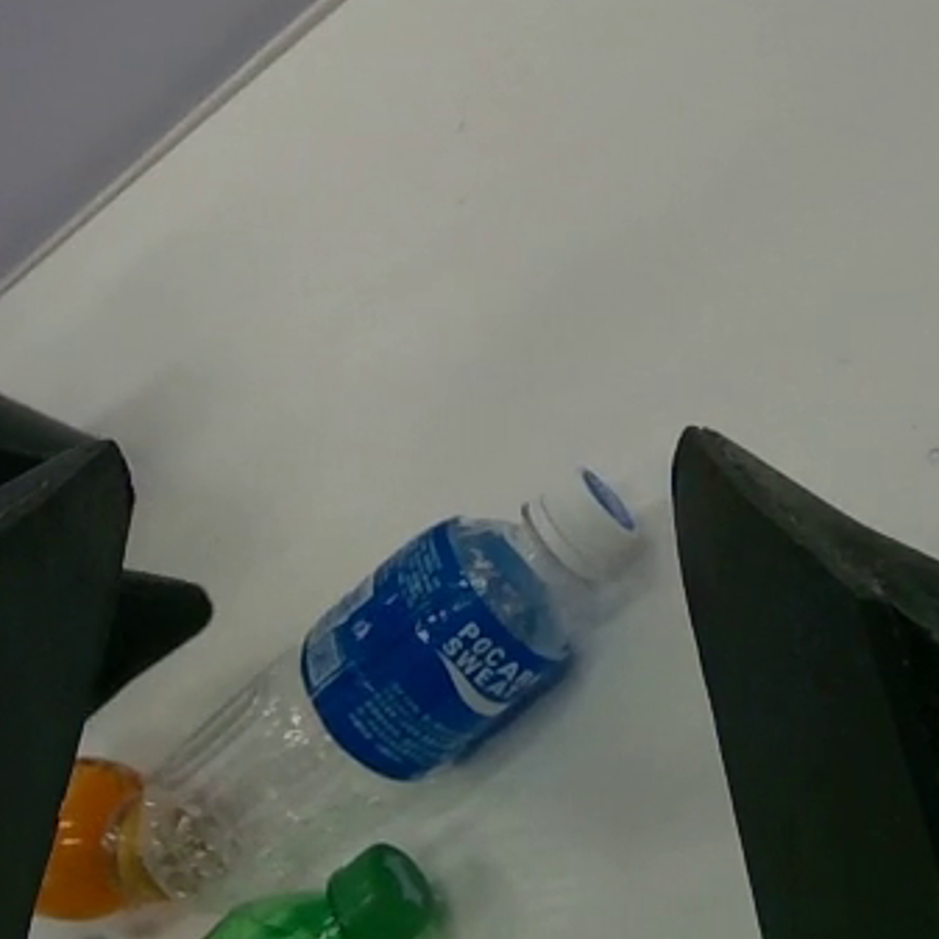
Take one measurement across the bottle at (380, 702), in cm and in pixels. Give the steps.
Real size ≈ 6.1 cm
Endpoints: (315, 626), (438, 770)
Apparent size = √((438 - 315)² + (770 - 626)²) = 189 px
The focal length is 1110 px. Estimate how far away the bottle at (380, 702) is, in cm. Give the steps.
Distance from the camera = focal length × real size / apparent size = 1110 × 6.1 / 189 = 35.8 cm
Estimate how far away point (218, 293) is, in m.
0.661
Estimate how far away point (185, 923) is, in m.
0.442
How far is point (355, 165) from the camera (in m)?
0.615
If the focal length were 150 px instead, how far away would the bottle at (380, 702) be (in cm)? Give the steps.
Distance from the camera = focal length × real size / apparent size = 150 × 6.1 / 189 = 4.8 cm
